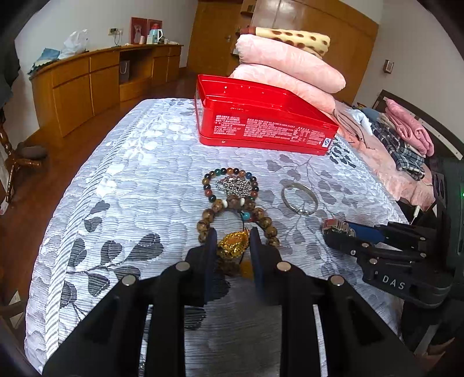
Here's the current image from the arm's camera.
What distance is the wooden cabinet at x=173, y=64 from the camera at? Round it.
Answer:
about 2.03 metres
